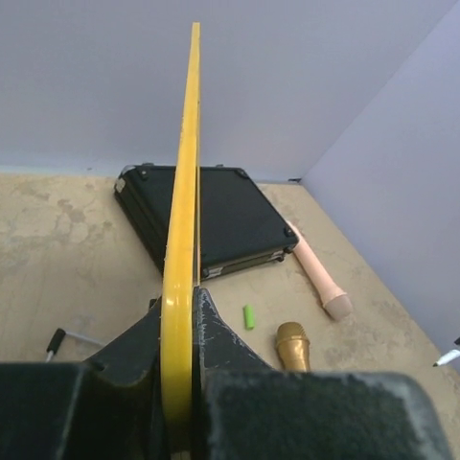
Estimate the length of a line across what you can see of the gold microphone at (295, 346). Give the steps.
Real size ≈ 4.7 cm
Edges: (276, 347), (308, 346)
Size in the image = √((308 - 276)² + (347 - 346)²) = 32 px
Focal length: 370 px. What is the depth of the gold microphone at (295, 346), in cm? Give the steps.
Distance from the camera = focal length × real size / size in the image = 370 × 4.7 / 32 = 54.3 cm
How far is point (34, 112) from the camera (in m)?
0.498
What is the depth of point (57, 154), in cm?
57.2
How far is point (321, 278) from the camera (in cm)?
71.7
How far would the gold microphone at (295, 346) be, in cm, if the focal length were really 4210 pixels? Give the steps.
Distance from the camera = focal length × real size / size in the image = 4210 × 4.7 / 32 = 618.3 cm
